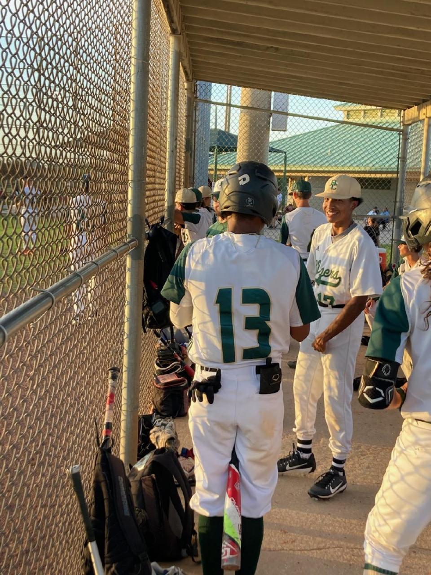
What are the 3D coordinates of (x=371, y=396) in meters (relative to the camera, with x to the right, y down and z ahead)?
(0.67, 0.47, 2.49)

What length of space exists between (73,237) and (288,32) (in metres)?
5.30

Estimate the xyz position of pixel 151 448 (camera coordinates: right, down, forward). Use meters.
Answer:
(-0.47, 1.17, 4.25)

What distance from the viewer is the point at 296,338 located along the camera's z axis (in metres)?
3.09

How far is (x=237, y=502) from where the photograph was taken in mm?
2594

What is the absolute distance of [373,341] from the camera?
8.21 ft

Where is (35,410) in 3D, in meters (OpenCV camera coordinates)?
(-0.72, 0.49, 2.35)

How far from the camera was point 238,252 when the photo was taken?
9.28 feet

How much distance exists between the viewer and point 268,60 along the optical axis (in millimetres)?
7941

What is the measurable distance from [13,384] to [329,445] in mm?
2845

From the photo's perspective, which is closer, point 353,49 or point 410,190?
point 353,49

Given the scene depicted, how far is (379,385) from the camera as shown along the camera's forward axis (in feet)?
8.13

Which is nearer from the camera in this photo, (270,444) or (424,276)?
(424,276)

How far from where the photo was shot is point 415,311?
7.94ft

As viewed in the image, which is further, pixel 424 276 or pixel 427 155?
pixel 427 155

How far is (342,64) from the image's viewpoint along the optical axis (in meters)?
7.82

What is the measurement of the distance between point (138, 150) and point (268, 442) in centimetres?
182

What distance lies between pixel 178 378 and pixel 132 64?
288 centimetres

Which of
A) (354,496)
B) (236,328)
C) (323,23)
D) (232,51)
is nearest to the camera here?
(236,328)

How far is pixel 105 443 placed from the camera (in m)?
2.55

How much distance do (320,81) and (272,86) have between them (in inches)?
36.2

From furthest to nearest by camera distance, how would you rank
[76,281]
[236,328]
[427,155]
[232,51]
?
[427,155], [232,51], [236,328], [76,281]

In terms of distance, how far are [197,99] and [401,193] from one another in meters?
3.82
